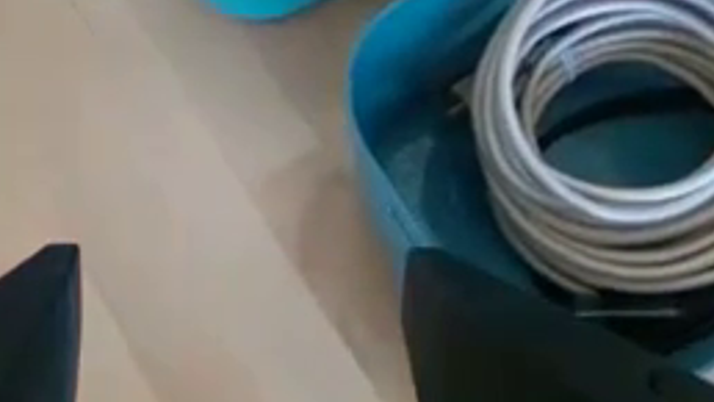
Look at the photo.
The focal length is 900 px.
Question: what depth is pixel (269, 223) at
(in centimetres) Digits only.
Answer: 46.7

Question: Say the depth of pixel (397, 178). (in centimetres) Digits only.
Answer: 47.3

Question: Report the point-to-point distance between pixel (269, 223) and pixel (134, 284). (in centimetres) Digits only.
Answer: 7.6

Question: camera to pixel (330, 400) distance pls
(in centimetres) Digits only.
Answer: 44.5

